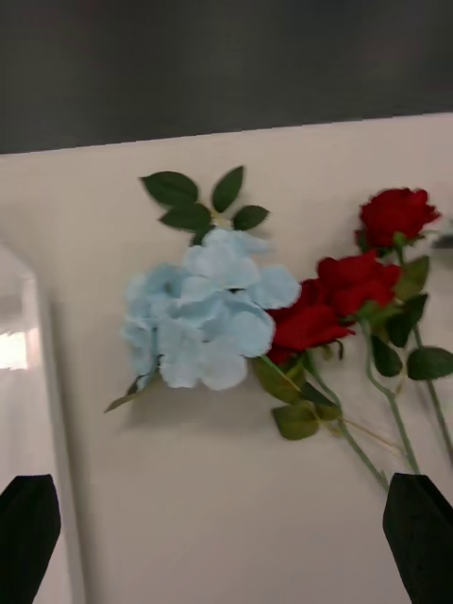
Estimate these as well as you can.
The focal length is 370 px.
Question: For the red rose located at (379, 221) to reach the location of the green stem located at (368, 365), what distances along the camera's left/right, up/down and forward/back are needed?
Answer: 21mm left, 154mm down, 21mm back

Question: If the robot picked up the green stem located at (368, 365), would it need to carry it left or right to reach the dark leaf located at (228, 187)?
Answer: left

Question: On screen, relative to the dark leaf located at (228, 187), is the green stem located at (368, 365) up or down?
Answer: down

